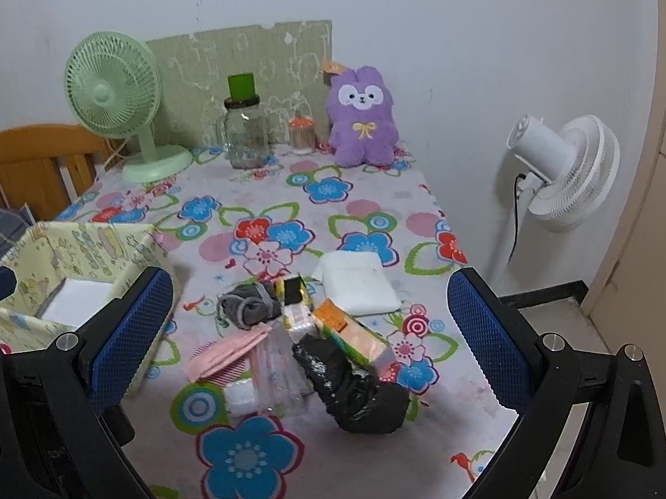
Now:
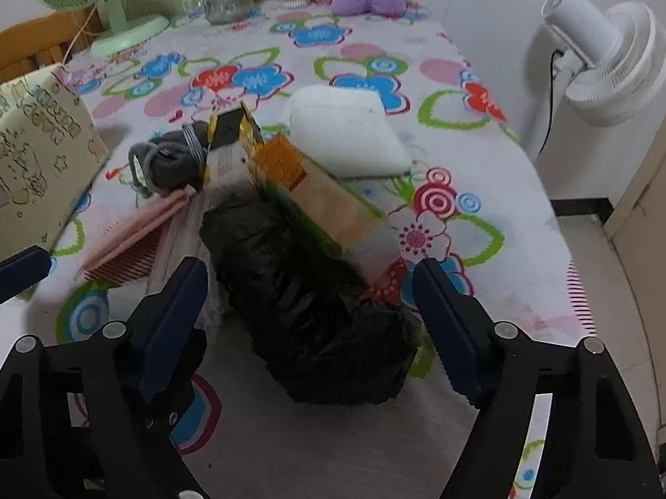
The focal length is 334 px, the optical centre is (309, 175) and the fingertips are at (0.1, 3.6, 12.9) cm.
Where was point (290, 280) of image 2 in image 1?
[344, 376]
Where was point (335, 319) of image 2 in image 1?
[368, 392]
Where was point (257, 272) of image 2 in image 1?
[329, 373]
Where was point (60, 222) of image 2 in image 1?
[155, 341]
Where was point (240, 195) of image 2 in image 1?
[311, 334]
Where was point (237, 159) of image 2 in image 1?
[305, 313]
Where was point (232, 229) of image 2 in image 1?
[314, 354]
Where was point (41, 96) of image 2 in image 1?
[146, 253]
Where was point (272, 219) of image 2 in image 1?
[332, 348]
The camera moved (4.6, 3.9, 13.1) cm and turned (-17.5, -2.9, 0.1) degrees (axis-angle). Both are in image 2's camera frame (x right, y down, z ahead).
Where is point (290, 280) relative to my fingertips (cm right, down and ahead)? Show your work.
Match in image 1: (344, 376)
Lens distortion: too large to triangulate
Depth by eye: about 12.0 cm
Right of the camera = (x - centre x) * depth / focal length = (290 - 309) * 12.0 / 334 = -0.7 cm
Down from the camera = (y - centre y) * depth / focal length = (280 - 175) * 12.0 / 334 = 3.8 cm
Offset = (right, down, depth) - fingertips = (-0.7, 3.8, 12.0) - (0.1, 3.6, 12.9) = (-0.8, 0.2, -0.9) cm
Is that point where the fingertips would close? yes
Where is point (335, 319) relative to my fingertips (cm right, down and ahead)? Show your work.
Match in image 1: (368, 392)
Lens distortion: too large to triangulate
Depth by eye: about 10.9 cm
Right of the camera: about 0.9 cm
Down from the camera: about 5.0 cm
Offset = (right, down, depth) - fingertips = (0.9, 5.0, 10.9) - (0.1, 3.6, 12.9) = (0.8, 1.4, -2.0) cm
Is that point where the fingertips would close? yes
